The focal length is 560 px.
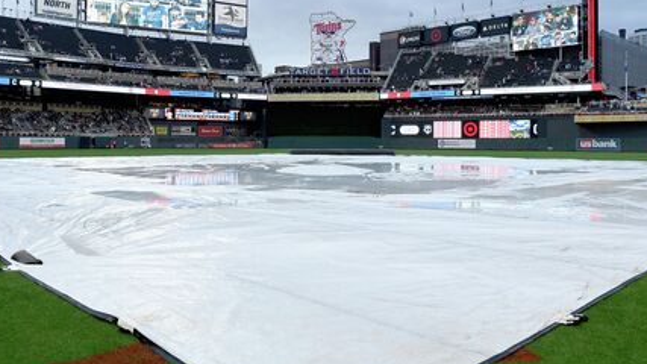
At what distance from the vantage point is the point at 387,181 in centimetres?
1914

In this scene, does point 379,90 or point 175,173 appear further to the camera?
point 379,90

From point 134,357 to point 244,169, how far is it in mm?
21577

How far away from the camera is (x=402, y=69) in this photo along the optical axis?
2954 inches

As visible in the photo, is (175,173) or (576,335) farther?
(175,173)

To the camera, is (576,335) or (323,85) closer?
(576,335)

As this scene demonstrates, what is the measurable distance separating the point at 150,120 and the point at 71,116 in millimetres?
8559

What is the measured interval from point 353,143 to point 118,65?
30.4 m

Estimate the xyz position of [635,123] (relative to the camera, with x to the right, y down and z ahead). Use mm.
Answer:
(30886, -5830, 54445)

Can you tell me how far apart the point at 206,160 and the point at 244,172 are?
1313 cm

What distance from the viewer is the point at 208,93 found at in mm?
67241

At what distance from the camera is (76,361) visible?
3.95 meters

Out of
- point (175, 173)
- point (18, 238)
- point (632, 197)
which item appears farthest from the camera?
point (175, 173)

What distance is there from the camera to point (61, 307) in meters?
5.22

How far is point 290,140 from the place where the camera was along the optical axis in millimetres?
70482

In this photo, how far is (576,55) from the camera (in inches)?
2553

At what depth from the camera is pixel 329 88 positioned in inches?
2880

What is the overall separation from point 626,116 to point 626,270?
55.3 m

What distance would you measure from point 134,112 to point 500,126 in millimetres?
42785

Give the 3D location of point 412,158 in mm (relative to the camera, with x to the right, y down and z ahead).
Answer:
(6604, -1789, 40953)

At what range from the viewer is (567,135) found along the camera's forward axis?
5795cm

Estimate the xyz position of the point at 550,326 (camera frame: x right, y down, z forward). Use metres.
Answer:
(1.87, 1.18, 4.64)

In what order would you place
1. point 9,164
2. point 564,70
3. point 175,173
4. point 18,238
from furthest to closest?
point 564,70, point 9,164, point 175,173, point 18,238
